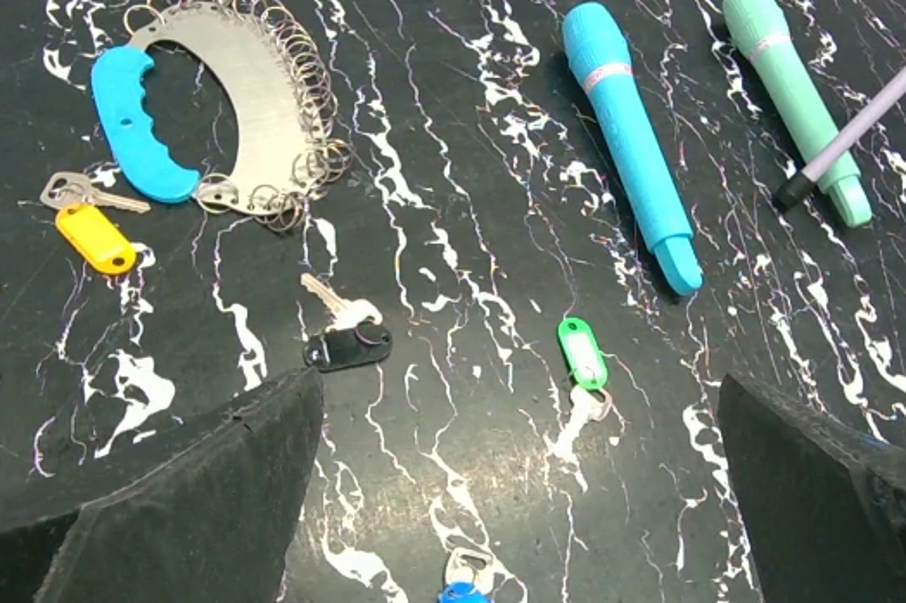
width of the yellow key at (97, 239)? Approximately 2.2 cm
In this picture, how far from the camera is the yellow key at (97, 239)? Approximately 36.2 cm
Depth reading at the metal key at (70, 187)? Approximately 37.3 cm
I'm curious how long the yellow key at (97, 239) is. Approximately 4.9 cm
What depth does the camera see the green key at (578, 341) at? Approximately 41.8 cm
